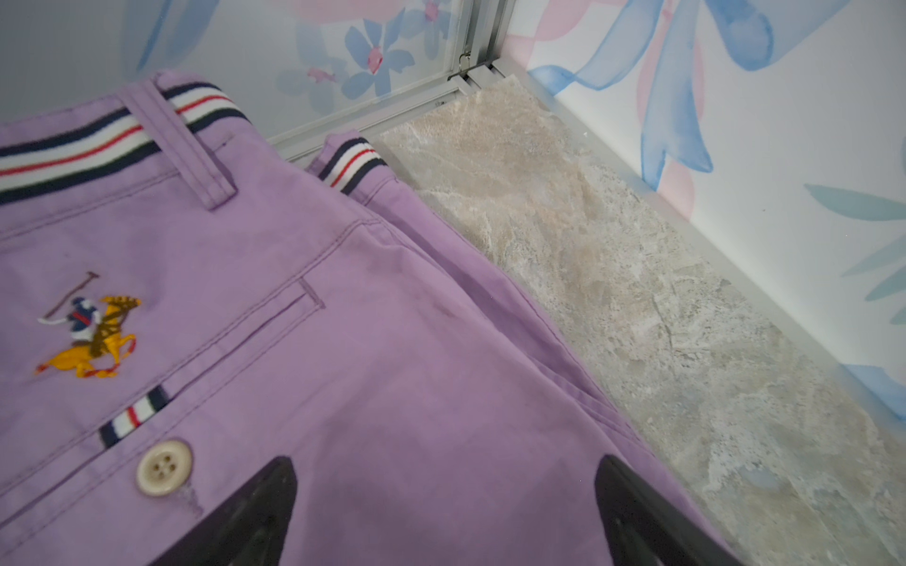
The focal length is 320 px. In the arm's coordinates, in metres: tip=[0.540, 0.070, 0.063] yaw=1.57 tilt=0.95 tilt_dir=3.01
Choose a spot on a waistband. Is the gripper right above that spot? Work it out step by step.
Waistband: at (73, 152)
Where the gripper would land: (428, 464)
Error right in the picture ~ -0.139 m
Error up in the picture ~ 0.097 m
Picture right, in the arm's axes = (cos(yaw), sin(yaw)) = (cos(1.57), sin(1.57)) = (0.001, 1.000)
Picture up, in the arm's axes = (-sin(yaw), cos(yaw)) = (-1.000, 0.001)
Move = error right * picture right + error up * picture up = -0.139 * (0.001, 1.000) + 0.097 * (-1.000, 0.001) = (-0.097, -0.139) m
Target = tip + move = (0.540, 0.070) + (-0.097, -0.139) = (0.443, -0.069) m
Length of the move = sqrt((-0.097)**2 + (-0.139)**2) = 0.169 m
Lined up (within 0.02 m)? 0.169 >= 0.02, so no
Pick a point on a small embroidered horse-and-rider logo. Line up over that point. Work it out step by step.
Small embroidered horse-and-rider logo: at (90, 337)
Where the gripper would land: (428, 464)
Error right in the picture ~ -0.123 m
Error up in the picture ~ 0.038 m
Picture right, in the arm's axes = (cos(yaw), sin(yaw)) = (cos(1.57), sin(1.57)) = (0.001, 1.000)
Picture up, in the arm's axes = (-sin(yaw), cos(yaw)) = (-1.000, 0.001)
Move = error right * picture right + error up * picture up = -0.123 * (0.001, 1.000) + 0.038 * (-1.000, 0.001) = (-0.038, -0.123) m
Target = tip + move = (0.540, 0.070) + (-0.038, -0.123) = (0.502, -0.053) m
Length of the move = sqrt((-0.038)**2 + (-0.123)**2) = 0.129 m
Already lined up (within 0.02 m)? 0.129 >= 0.02, so no
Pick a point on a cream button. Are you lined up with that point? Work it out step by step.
Cream button: at (163, 468)
Where the gripper would land: (428, 464)
Error right in the picture ~ -0.092 m
Error up in the picture ~ 0.000 m
Picture right, in the arm's axes = (cos(yaw), sin(yaw)) = (cos(1.57), sin(1.57)) = (0.001, 1.000)
Picture up, in the arm's axes = (-sin(yaw), cos(yaw)) = (-1.000, 0.001)
Move = error right * picture right + error up * picture up = -0.092 * (0.001, 1.000) + 0.000 * (-1.000, 0.001) = (0.000, -0.092) m
Target = tip + move = (0.540, 0.070) + (0.000, -0.092) = (0.540, -0.022) m
Length of the move = sqrt(0.000**2 + (-0.092)**2) = 0.092 m
Lined up (within 0.02 m)? 0.092 >= 0.02, so no
